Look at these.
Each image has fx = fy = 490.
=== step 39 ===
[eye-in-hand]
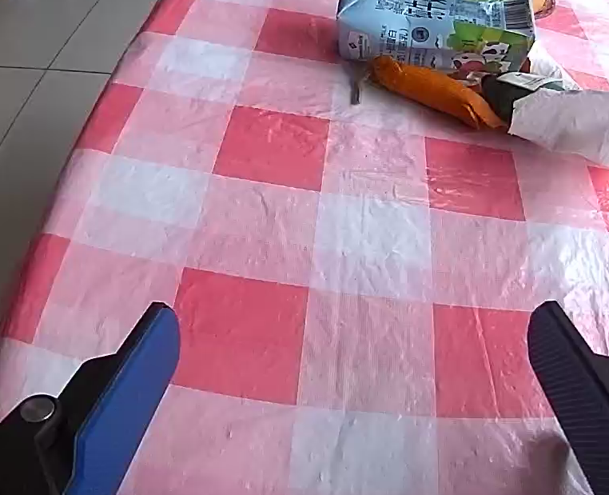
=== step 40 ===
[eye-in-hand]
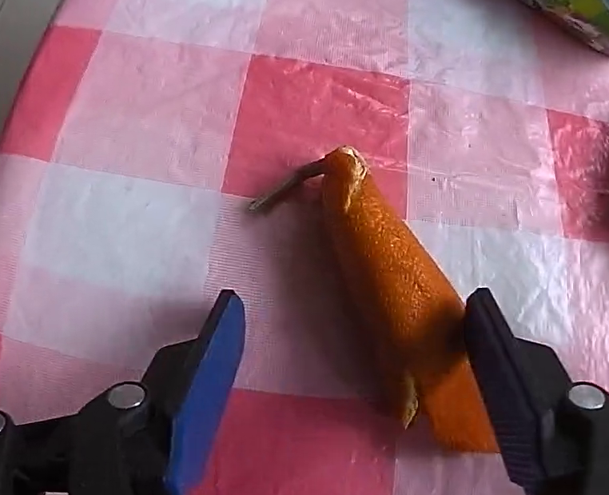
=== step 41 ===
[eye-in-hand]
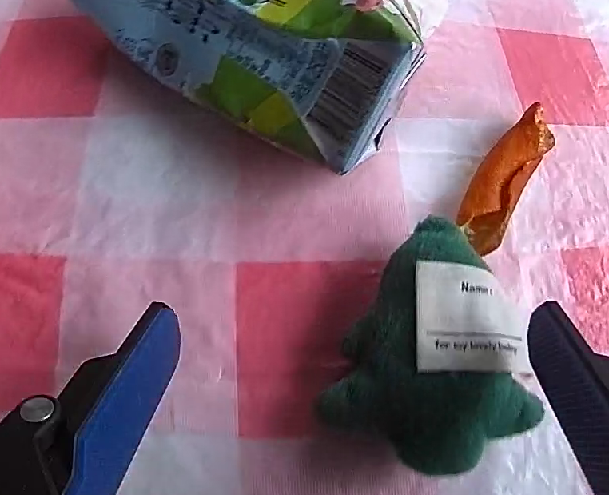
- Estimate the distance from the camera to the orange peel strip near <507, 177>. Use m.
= 0.155
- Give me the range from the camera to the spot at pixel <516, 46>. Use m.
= 0.195
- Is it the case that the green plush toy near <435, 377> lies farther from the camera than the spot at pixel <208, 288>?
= no
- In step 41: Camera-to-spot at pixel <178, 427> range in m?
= 0.134
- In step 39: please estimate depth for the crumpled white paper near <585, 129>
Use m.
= 0.236
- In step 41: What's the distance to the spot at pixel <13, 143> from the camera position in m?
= 0.162
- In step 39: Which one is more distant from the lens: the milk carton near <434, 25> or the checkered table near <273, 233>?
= milk carton
